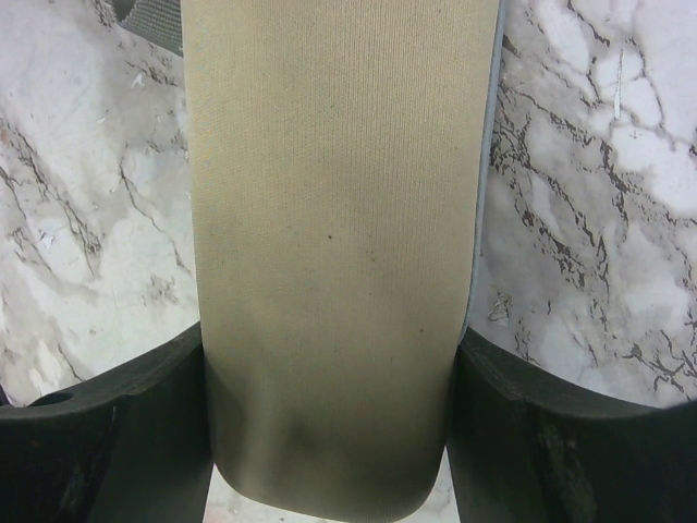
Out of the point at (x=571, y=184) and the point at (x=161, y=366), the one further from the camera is the point at (x=571, y=184).
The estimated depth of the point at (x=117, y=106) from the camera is 173mm.
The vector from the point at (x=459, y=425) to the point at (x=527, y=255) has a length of 63mm.
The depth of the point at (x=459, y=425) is 101mm.
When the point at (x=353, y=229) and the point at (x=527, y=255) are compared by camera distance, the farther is the point at (x=527, y=255).
